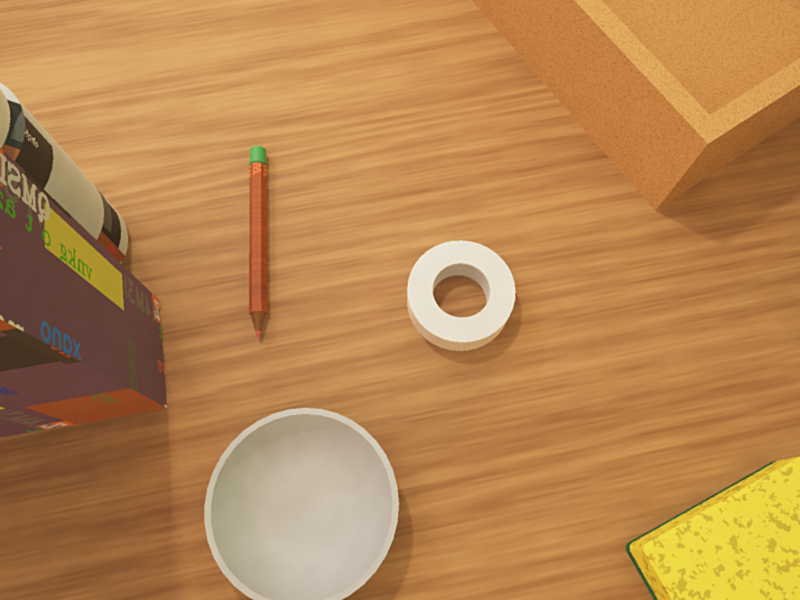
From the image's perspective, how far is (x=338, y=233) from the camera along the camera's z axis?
1.336ft

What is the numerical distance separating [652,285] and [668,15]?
0.193m

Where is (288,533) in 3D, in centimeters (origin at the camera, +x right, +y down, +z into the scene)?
(-5.7, 11.9, 34.8)

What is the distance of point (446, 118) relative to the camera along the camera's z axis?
433mm

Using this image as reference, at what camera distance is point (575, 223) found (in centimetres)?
40.9

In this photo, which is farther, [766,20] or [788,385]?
[766,20]

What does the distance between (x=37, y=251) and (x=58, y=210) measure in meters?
0.031

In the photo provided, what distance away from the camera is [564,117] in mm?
433

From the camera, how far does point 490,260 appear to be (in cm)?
38.1

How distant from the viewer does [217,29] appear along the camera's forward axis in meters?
0.456

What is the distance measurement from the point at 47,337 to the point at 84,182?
12.9 cm

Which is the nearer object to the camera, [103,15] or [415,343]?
[415,343]

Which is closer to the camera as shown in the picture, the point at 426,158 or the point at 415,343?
the point at 415,343

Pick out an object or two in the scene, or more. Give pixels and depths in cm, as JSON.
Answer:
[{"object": "bowl", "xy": [301, 507], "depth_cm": 35.3}]

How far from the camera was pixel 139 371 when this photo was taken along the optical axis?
0.339m

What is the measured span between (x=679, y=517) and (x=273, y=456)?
209mm

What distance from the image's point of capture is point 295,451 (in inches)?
14.15

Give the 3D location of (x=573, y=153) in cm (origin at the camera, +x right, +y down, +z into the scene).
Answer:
(10.8, -9.1, 42.4)
